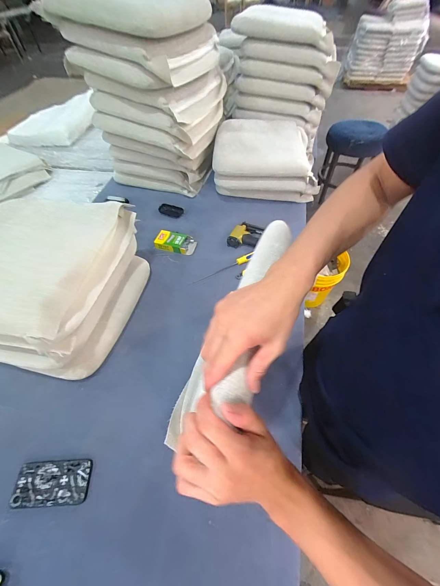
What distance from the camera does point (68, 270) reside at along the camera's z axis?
576 mm

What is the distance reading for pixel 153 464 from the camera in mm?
563

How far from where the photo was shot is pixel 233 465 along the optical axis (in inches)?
9.56

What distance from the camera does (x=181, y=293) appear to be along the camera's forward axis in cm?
84.0

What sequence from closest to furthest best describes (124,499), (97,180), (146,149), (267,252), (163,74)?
1. (267,252)
2. (124,499)
3. (163,74)
4. (146,149)
5. (97,180)

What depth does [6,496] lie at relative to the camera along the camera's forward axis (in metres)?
0.534

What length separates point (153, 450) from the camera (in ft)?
1.885

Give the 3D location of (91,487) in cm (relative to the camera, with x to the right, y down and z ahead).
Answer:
(-28.7, 43.4, 54.2)

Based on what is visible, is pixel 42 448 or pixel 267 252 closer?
pixel 267 252

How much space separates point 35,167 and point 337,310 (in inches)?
80.58

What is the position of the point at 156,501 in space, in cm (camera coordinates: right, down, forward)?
(-13.9, 45.7, 53.4)

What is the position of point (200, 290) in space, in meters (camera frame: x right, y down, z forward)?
(-0.067, -0.010, 0.849)

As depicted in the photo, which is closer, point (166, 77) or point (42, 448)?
point (42, 448)

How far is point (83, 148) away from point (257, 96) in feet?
4.649

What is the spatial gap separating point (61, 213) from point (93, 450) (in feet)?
2.088

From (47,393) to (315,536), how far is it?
68.3 centimetres

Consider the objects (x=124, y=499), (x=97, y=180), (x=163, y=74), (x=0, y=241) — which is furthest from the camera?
(x=97, y=180)

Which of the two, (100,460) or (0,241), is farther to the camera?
(0,241)

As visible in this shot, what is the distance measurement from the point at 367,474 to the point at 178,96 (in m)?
1.238

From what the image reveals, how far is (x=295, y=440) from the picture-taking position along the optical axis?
582 mm

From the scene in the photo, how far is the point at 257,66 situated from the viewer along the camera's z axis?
4.018 feet

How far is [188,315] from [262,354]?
534 mm

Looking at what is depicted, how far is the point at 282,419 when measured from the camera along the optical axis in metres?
0.614
